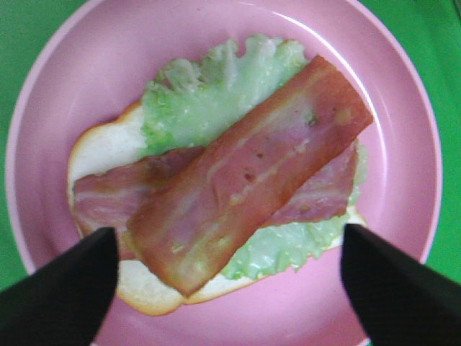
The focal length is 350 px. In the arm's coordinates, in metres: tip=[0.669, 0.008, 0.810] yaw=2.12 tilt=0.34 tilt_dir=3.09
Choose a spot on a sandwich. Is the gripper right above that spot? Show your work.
Sandwich: pixel (225, 179)
Spot straight below the gripper: (216, 230)
Error right in the image ≈ 0.004 m
Error up in the image ≈ 0.021 m
Image right, in the arm's axes = (cos(yaw), sin(yaw)) = (cos(2.12), sin(2.12)) = (-0.522, 0.853)
Image up, in the arm's axes = (-sin(yaw), cos(yaw)) = (-0.853, -0.522)
Move = error right · image right + error up · image up = 0.004 · (-0.522, 0.853) + 0.021 · (-0.853, -0.522) = (-0.020, -0.008) m
Target = tip + move = (0.669, 0.008) + (-0.020, -0.008) = (0.649, 0.000) m
Distance to move = √((-0.020)² + (-0.008)²) = 0.022 m
Lined up (within 0.02 m)? 0.022 ≥ 0.02, so no
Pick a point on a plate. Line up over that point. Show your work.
Plate: pixel (94, 68)
Spot straight below the gripper: (216, 230)
Error right in the image ≈ -0.052 m
Error up in the image ≈ 0.068 m
Image right, in the arm's axes = (cos(yaw), sin(yaw)) = (cos(2.12), sin(2.12)) = (-0.522, 0.853)
Image up, in the arm's axes = (-sin(yaw), cos(yaw)) = (-0.853, -0.522)
Move = error right · image right + error up · image up = -0.052 · (-0.522, 0.853) + 0.068 · (-0.853, -0.522) = (-0.031, -0.080) m
Target = tip + move = (0.669, 0.008) + (-0.031, -0.080) = (0.638, -0.072) m
Distance to move = √((-0.031)² + (-0.080)²) = 0.086 m
Lined up already (within 0.02 m)? 0.086 ≥ 0.02, so no
